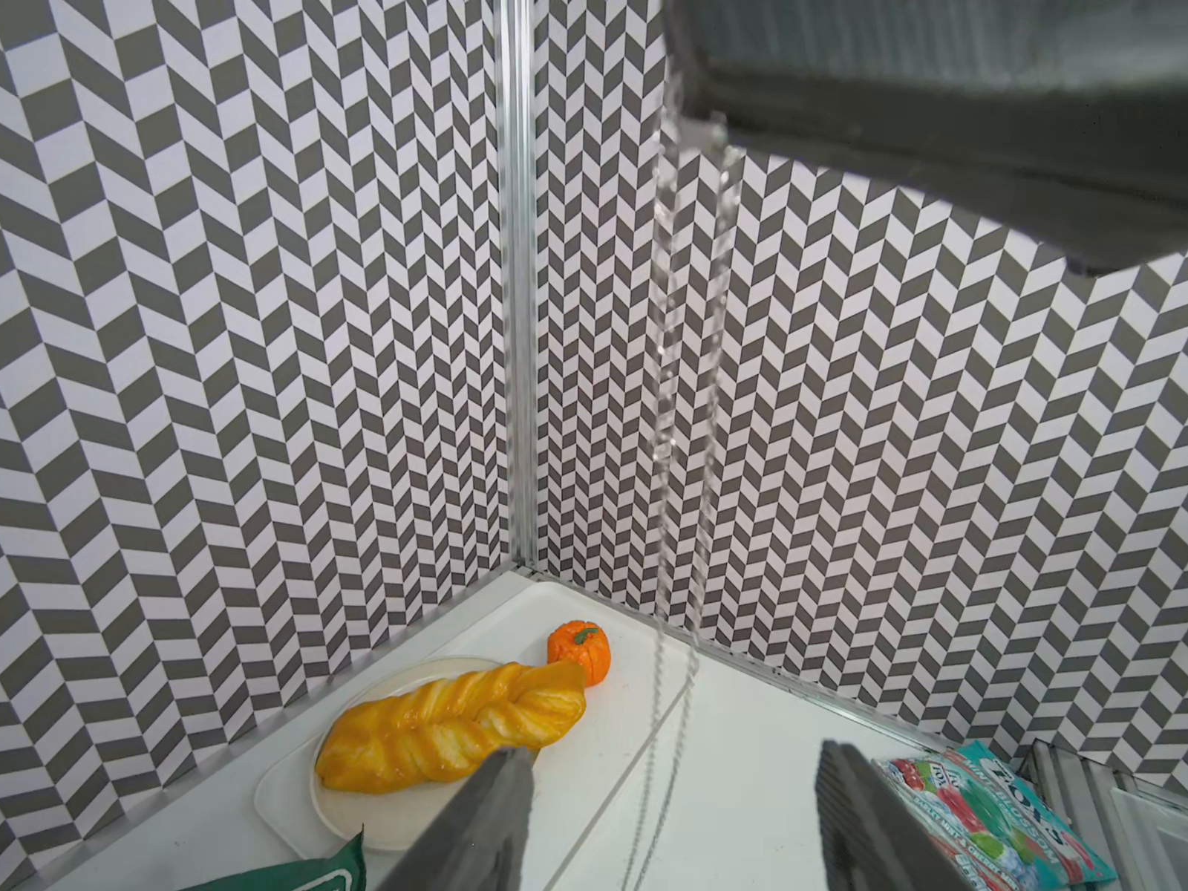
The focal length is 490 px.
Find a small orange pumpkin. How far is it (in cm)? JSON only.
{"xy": [581, 655], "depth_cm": 52.8}
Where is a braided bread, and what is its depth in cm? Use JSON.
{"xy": [455, 725], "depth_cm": 43.9}
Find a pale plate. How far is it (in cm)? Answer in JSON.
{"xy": [347, 811], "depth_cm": 41.7}
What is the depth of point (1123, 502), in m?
0.452
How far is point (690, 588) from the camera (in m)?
0.682
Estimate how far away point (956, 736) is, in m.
0.584
